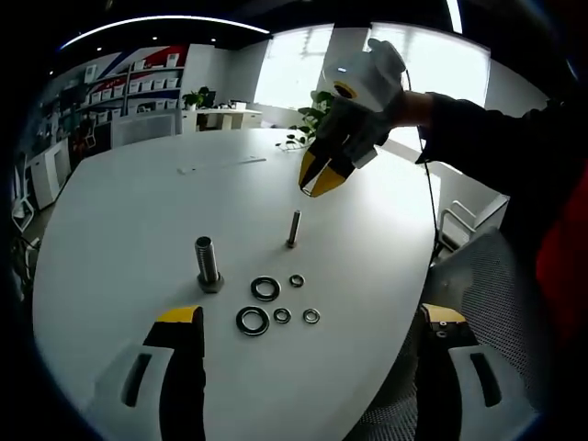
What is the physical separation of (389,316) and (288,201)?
0.997ft

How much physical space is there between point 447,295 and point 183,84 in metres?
5.542

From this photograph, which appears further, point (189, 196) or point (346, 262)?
point (189, 196)

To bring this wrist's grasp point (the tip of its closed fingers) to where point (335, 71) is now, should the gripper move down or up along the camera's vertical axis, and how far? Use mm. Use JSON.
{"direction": "up", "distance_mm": 208}

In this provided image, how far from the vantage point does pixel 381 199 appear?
1.888ft

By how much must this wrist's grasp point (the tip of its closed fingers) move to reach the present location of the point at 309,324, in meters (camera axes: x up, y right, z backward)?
(-0.053, 0.001, -0.083)

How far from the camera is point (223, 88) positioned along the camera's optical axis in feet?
13.132

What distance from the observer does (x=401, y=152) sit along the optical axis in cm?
237.4

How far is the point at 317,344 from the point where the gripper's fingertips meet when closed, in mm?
94

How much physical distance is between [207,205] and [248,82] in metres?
4.826

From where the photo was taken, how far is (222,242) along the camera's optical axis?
0.900ft

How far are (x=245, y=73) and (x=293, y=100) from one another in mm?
1822

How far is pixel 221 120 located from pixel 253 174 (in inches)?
127.51

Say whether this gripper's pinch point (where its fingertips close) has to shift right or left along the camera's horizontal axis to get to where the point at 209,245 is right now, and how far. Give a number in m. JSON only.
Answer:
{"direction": "left", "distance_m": 0.097}

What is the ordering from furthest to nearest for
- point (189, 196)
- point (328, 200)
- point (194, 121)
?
1. point (194, 121)
2. point (328, 200)
3. point (189, 196)

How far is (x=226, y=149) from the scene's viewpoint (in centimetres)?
68.2

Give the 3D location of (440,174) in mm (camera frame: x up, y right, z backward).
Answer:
(672, 1779, -2037)

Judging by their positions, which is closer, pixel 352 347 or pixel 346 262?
pixel 352 347

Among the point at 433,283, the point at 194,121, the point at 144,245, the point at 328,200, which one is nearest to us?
the point at 144,245

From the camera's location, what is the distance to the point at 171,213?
0.969 ft

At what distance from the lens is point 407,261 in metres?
0.339

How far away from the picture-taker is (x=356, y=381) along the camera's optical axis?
14.7cm

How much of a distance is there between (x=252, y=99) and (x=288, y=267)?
4.700 metres

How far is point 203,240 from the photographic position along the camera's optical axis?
178 millimetres

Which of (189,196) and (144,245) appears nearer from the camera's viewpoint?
(144,245)

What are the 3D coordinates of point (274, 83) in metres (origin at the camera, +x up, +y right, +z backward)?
(3.009, -0.648, -3.279)

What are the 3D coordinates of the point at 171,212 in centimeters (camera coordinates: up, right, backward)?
(2.3, -24.6, -29.7)
